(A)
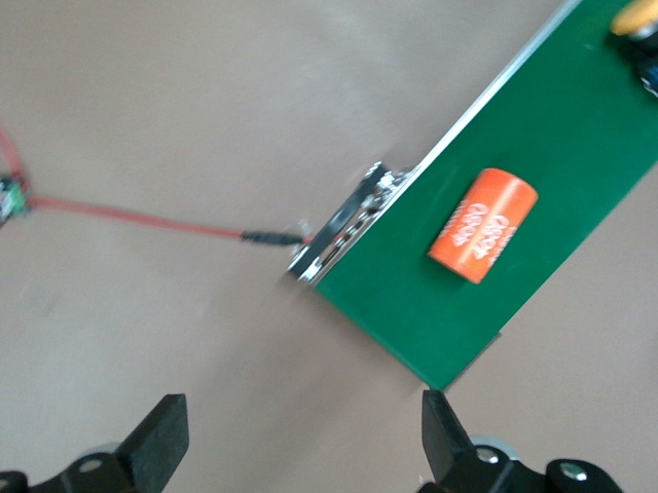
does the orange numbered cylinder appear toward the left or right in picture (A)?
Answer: Right
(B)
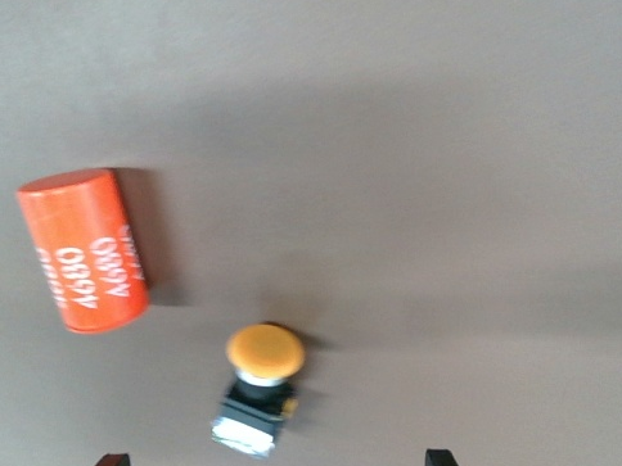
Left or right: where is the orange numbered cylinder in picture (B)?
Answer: Left
